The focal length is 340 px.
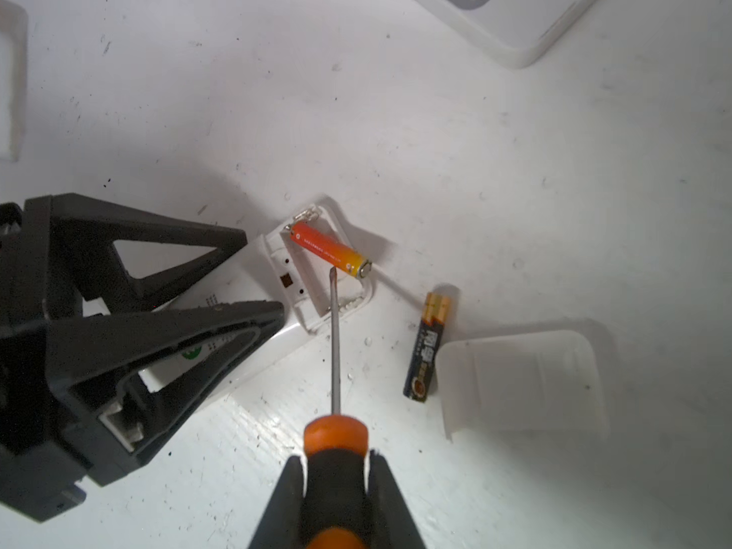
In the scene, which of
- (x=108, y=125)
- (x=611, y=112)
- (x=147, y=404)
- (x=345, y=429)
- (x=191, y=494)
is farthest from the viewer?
(x=108, y=125)

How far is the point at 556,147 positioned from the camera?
14.9 cm

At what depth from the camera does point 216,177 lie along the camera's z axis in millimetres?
193

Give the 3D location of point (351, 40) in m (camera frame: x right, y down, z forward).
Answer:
(-0.009, -0.116, 0.181)

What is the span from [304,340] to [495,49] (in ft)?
0.483

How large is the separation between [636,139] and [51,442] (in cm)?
22.5

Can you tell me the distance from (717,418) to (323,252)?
150 millimetres

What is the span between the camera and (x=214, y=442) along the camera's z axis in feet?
0.562

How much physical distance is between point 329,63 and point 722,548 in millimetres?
243

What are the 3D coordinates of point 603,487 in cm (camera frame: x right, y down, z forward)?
(8.5, 7.3, 13.0)

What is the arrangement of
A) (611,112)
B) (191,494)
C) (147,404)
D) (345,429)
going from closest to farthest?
(345,429)
(147,404)
(611,112)
(191,494)

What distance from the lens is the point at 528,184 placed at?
15.0cm

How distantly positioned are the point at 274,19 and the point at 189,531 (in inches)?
10.72

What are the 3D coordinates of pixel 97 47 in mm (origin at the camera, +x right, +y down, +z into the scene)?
(-202, -159, 237)

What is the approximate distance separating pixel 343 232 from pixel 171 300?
10.1 centimetres

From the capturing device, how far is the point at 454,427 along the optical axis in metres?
0.143

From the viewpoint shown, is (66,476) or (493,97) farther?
(493,97)

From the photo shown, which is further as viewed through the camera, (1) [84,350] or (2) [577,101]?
(2) [577,101]

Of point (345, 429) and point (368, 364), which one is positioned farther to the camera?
point (368, 364)

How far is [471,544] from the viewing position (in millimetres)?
138

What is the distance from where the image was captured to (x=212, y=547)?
0.164 meters

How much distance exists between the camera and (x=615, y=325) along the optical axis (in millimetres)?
136

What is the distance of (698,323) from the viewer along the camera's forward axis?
0.130m
